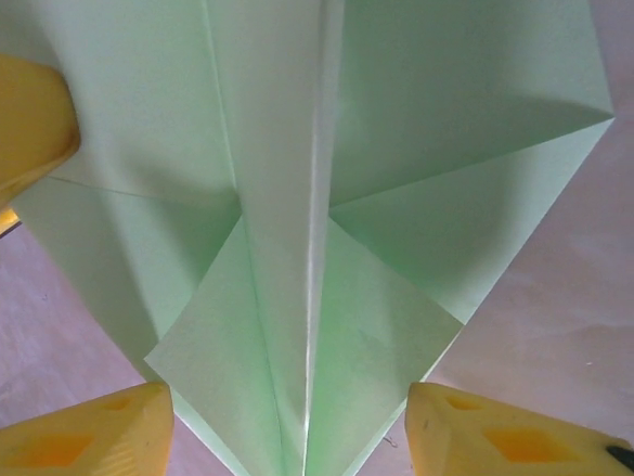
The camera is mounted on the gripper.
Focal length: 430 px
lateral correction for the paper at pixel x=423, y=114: right 2.5 centimeters
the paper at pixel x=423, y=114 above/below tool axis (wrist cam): up 5.9 centimeters
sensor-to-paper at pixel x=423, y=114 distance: 8.1 centimeters
